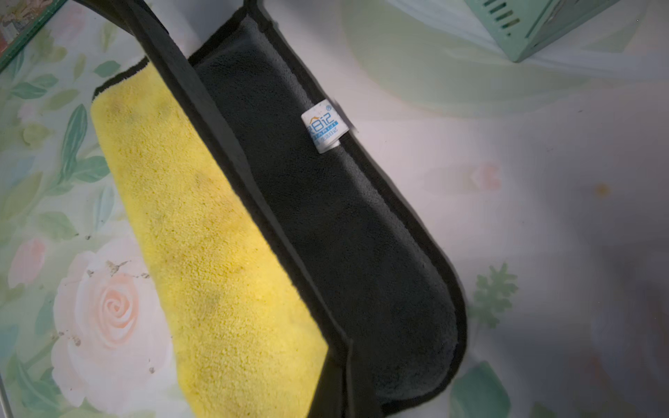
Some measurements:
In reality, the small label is 2.4 cm wide.
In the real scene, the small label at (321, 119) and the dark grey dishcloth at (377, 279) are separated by 10.6 cm, point to point.
